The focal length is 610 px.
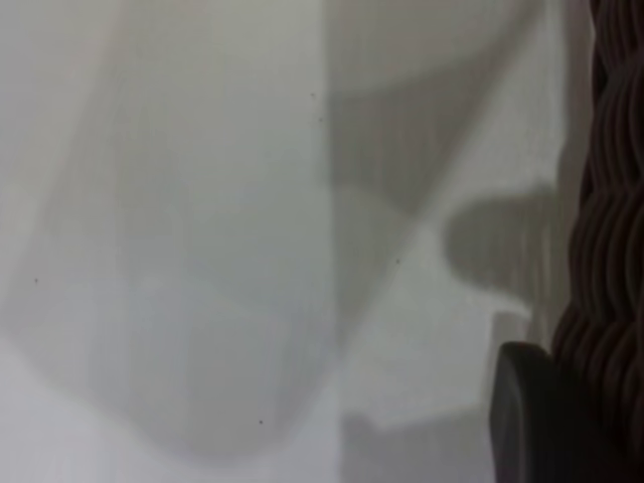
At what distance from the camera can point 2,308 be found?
244 millimetres

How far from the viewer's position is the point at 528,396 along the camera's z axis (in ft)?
0.342

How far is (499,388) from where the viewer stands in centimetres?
12.4

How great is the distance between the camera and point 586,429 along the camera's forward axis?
9.6 centimetres

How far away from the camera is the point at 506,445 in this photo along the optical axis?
4.54 inches

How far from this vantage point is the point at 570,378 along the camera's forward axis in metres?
0.113

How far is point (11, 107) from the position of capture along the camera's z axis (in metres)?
0.244

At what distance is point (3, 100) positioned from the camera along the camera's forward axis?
0.245 meters
